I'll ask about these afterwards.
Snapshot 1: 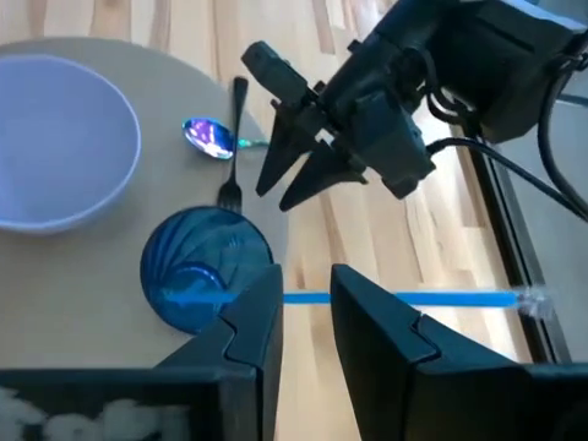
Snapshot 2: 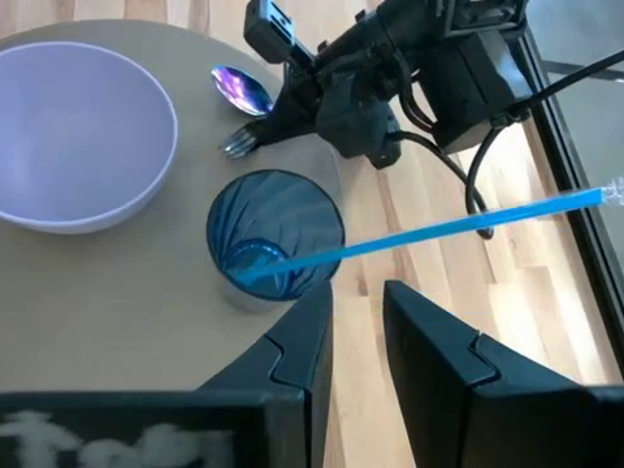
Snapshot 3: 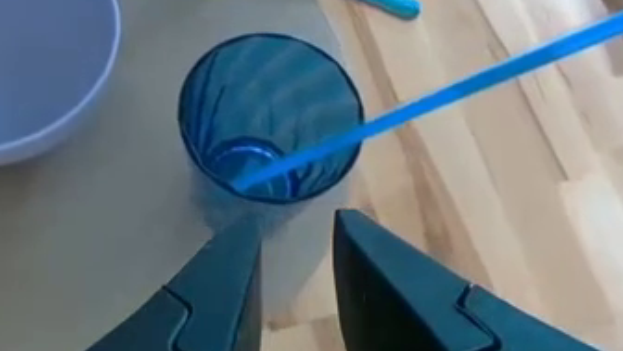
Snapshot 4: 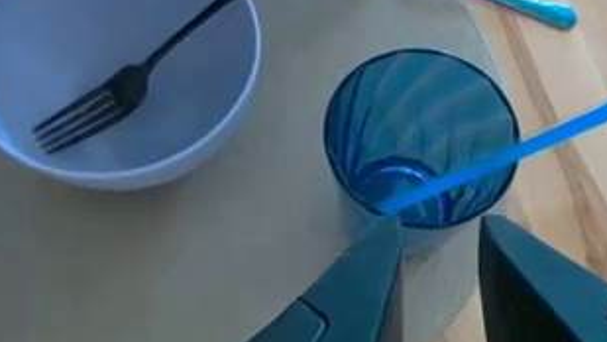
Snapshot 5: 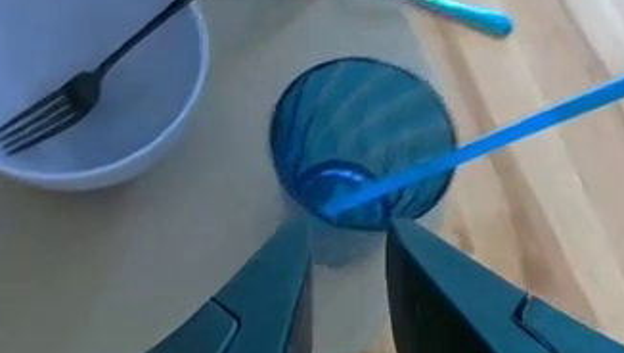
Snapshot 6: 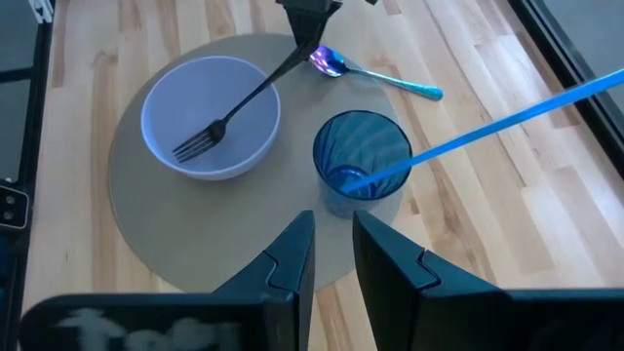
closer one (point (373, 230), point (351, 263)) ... point (373, 230)
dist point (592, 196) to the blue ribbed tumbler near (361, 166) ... 29.3 centimeters
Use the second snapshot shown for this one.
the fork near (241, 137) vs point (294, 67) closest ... point (294, 67)
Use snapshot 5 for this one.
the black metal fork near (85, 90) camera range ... 36.2 centimeters
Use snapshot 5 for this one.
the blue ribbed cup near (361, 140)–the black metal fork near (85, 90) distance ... 16.4 centimeters
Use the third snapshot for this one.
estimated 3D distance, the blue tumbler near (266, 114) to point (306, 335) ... 13.2 centimeters
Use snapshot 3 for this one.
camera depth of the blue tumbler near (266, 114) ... 35.4 centimeters
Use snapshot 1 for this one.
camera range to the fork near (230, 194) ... 40.9 centimeters
